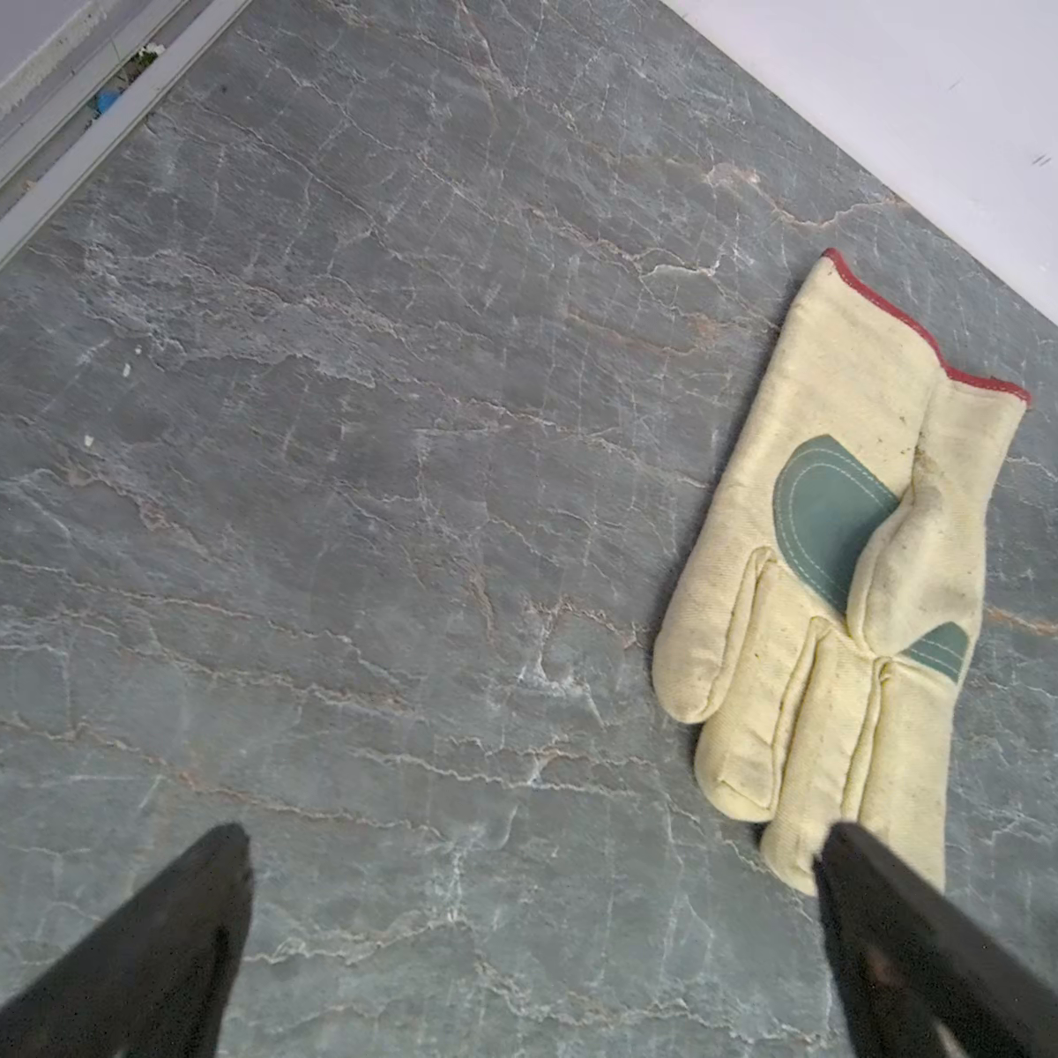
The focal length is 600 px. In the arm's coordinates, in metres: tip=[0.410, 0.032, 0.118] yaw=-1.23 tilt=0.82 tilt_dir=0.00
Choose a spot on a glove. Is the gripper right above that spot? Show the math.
Glove: pixel (851, 569)
Where the gripper would land: (412, 783)
Offset right in the picture ≈ 0.175 m
Offset up in the picture ≈ 0.075 m
Picture right, in the arm's axes = (cos(yaw), sin(yaw)) = (cos(-1.23), sin(-1.23)) = (0.334, -0.942)
Picture up, in the arm's axes = (-sin(yaw), cos(yaw)) = (0.942, 0.334)
Move = offset right · picture right + offset up · picture up = 0.175 · (0.334, -0.942) + 0.075 · (0.942, 0.334) = (0.129, -0.140) m
Target = tip + move = (0.410, 0.032) + (0.129, -0.140) = (0.539, -0.108) m
Length of the move = √(0.129² + (-0.140)²) = 0.190 m
Lined up (within 0.02 m)? 0.190 ≥ 0.02, so no
